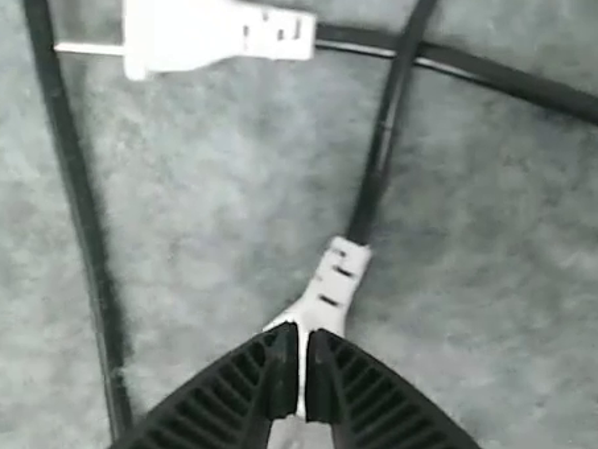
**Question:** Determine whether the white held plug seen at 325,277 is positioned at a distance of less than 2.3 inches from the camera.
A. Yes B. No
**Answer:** B

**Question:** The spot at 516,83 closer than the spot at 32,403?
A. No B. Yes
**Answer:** B

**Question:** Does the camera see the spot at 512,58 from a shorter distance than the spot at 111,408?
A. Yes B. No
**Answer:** A

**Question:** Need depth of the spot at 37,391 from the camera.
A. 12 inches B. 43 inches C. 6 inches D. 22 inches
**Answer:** C

